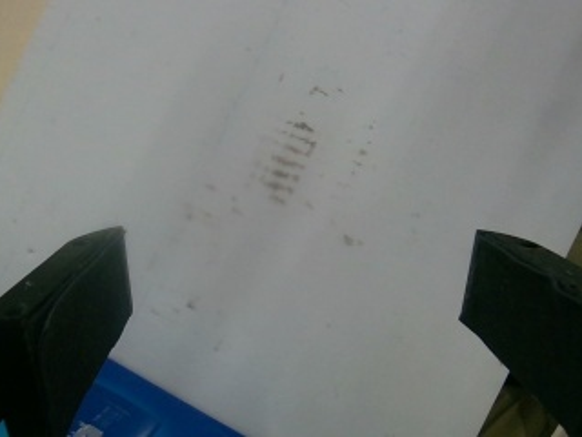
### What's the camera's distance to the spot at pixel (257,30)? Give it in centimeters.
34.3 cm

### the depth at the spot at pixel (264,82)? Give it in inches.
13.4 in

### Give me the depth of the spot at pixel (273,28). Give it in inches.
13.5 in

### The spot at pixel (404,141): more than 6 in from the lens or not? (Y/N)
Y

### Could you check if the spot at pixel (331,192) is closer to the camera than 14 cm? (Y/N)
N

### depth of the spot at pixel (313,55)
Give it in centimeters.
34.2 cm

